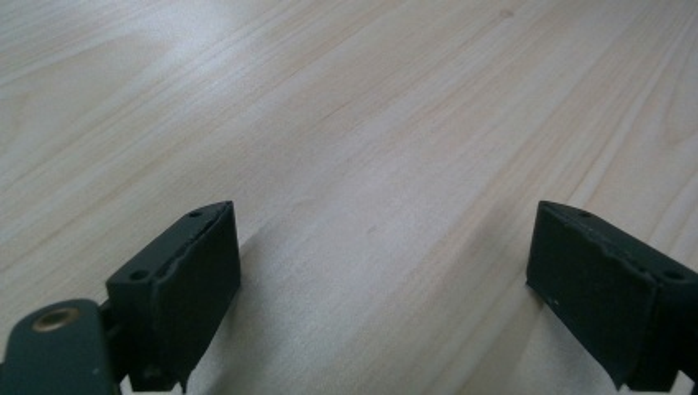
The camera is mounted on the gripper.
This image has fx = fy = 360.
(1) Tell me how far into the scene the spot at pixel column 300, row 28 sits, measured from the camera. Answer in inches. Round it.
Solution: 6in.
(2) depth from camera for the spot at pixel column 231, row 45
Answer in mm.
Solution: 147mm.
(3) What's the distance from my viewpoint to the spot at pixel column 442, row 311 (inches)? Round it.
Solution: 4in.
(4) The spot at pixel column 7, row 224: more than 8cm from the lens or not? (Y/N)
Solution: Y.
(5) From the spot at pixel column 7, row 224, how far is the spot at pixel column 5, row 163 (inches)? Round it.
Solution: 1in.
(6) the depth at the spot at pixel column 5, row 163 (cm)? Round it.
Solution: 12cm.
